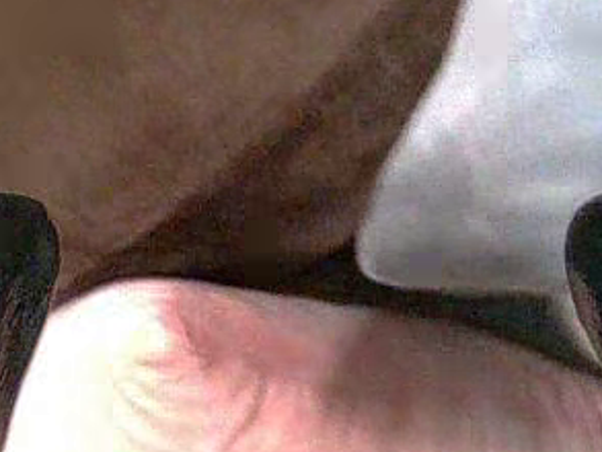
estimated depth of the spot at <383, 278> = 189 millimeters.
range the spot at <233, 54> to the spot at <42, 126> = 70 millimeters.
direct distance the spot at <64, 120>–the spot at <303, 175> = 77 millimeters.
front-most of the spot at <448, 438>, the spot at <233, 54> = The spot at <233, 54>.
